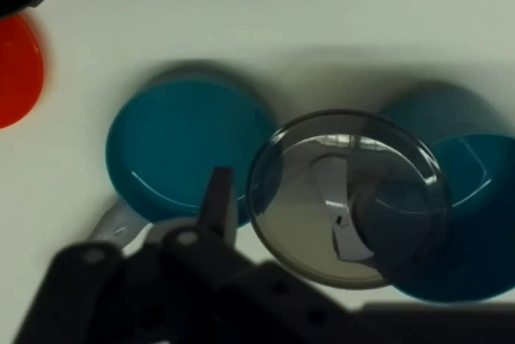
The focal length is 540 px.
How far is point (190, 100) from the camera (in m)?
0.35
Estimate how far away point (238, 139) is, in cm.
35.7
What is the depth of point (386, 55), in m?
0.34
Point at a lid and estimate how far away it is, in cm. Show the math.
Pixel: (347, 191)
Opposite edges: (248, 199), (447, 199)
Apparent size = 447 - 248 = 199 px
True size ≈ 10.9 cm
Distance = focal length × true size / apparent size = 540 × 10.9 / 199 = 29.6 cm
